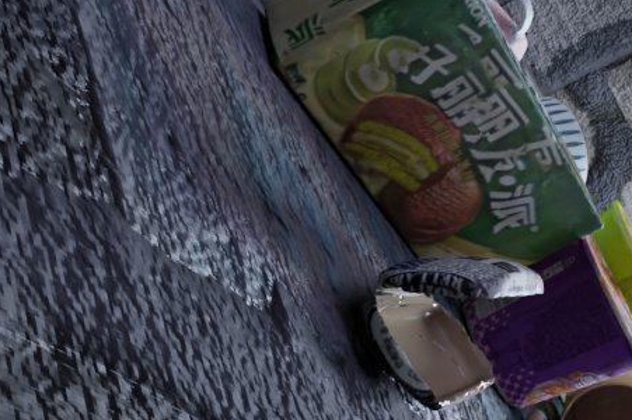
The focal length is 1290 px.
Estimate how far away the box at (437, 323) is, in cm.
64.7
